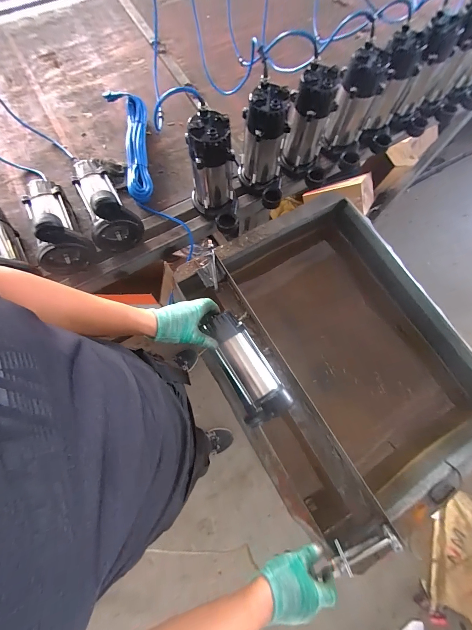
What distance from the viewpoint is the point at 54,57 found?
843 mm

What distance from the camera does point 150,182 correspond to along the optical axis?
28.29 inches

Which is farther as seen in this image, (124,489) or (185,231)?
(185,231)

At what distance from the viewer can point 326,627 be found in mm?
1137

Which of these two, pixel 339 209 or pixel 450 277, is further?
pixel 450 277

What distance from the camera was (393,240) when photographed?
1.63m

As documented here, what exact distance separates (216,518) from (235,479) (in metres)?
0.17

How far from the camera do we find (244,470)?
1.28 meters

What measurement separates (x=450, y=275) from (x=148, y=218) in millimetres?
1795

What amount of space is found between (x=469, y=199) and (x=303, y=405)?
6.085 feet

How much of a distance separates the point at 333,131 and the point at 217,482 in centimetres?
144.7

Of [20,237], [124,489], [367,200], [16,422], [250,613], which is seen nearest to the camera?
[16,422]

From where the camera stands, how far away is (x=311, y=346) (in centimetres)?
81.7

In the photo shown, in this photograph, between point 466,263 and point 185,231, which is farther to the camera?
point 466,263

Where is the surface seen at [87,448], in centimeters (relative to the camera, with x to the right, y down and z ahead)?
(-12.8, 11.5, 22.9)

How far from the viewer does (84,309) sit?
1.329 feet

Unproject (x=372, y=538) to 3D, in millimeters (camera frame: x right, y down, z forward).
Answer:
(265, 433, 508)

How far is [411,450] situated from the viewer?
75.9 cm

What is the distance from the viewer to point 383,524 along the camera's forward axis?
51.5cm

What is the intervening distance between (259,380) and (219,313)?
0.16 m

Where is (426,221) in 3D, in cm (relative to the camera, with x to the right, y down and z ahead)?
(117.6, -57.4, 160.6)

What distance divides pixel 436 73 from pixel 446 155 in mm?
1089

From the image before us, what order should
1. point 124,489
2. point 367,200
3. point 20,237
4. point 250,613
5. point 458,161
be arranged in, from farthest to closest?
point 458,161
point 367,200
point 20,237
point 250,613
point 124,489
